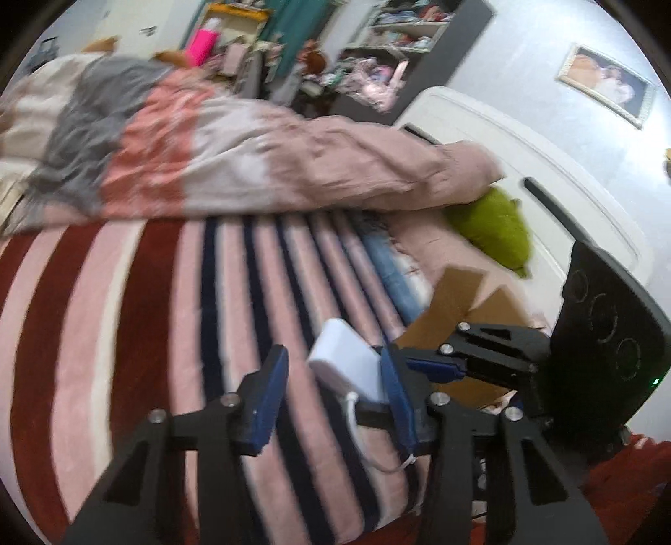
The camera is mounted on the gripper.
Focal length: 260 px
> Estimate depth: the white power bank located at <350, 365>. Measure in centimeters. Digits only.
11.4
> How far is the striped blanket located at <126, 315> from where the picture was taken, in centimeters? Digits only.
22.8
> What is the distance between the camera and point <213, 369>, in centimeters? Digits only.
25.0
> What depth does the camera see point <360, 250> at, in centimeters? Digits only.
57.0
> How much farther from the camera is point <268, 82> than point <228, 240>, in centimeters? Digits only.
148.1
> Of point <188, 106> and point <377, 72>, which one is farther from the camera?
point <377, 72>
> Range to point <137, 358>, in centimeters? Digits only.
20.7
